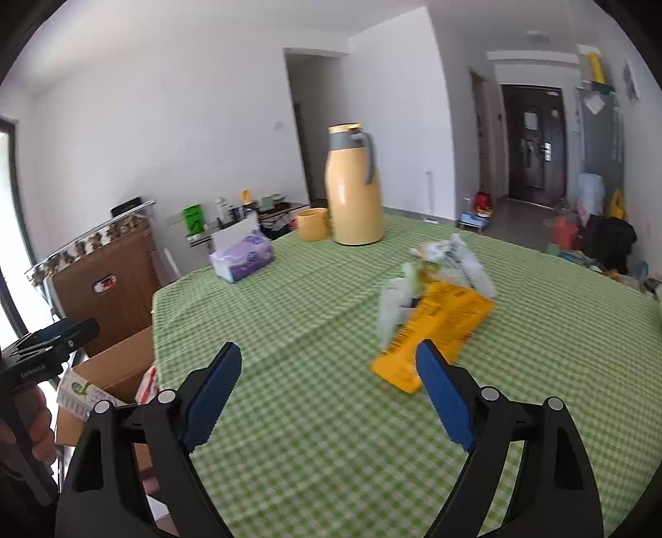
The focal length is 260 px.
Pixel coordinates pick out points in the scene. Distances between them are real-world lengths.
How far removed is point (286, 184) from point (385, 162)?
1367 mm

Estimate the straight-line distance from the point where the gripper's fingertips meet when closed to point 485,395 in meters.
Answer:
0.080

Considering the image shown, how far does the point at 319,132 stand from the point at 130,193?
3.115 metres

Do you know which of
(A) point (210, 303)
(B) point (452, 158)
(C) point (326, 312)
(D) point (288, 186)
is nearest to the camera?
(C) point (326, 312)

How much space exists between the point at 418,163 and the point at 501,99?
2.632m

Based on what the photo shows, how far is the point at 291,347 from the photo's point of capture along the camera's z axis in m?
0.351

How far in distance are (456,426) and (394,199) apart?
3500 millimetres

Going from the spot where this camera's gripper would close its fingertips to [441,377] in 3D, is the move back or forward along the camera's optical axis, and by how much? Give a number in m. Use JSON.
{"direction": "back", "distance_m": 0.041}

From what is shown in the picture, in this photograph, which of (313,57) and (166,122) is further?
(313,57)

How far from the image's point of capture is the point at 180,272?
2.346m

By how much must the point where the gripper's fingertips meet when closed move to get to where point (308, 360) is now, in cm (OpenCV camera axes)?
(-2.9, 7.9, 19.9)

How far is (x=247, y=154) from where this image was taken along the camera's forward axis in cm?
242.2

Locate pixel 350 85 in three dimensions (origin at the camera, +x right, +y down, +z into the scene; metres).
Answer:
(0.301, -2.679, 2.901)

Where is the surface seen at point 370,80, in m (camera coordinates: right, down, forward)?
(0.540, -2.545, 2.622)

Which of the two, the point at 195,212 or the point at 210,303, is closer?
the point at 210,303

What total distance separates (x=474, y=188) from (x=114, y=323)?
3.631 m

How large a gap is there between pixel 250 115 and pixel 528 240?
3.322 metres

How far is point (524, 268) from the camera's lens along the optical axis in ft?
1.406

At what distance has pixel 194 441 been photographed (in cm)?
6.2

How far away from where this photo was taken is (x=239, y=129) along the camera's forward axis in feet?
7.446

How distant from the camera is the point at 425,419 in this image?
0.723ft

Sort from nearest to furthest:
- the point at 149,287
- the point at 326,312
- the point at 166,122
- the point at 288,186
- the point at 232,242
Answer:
1. the point at 326,312
2. the point at 232,242
3. the point at 149,287
4. the point at 166,122
5. the point at 288,186

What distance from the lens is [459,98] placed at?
2.153m

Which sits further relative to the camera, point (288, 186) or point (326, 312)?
point (288, 186)

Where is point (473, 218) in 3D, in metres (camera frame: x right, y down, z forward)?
(1.645, -0.637, 2.541)

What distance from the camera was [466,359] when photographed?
27.8cm

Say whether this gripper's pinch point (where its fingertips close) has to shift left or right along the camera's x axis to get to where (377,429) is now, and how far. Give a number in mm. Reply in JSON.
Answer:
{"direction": "right", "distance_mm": 49}
